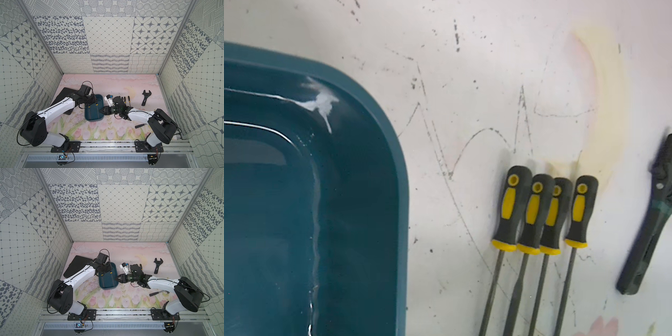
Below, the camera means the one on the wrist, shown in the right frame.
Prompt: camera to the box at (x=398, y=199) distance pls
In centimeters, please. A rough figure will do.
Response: 15

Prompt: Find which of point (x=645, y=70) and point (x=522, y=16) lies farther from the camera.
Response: point (x=645, y=70)

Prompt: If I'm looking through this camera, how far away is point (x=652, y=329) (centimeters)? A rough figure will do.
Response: 54

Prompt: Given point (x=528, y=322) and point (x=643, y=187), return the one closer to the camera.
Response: point (x=528, y=322)

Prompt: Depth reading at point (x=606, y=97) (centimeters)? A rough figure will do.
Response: 42

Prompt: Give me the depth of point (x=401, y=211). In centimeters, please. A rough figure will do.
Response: 15

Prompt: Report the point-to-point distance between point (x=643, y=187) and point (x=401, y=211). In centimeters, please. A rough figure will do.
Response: 41

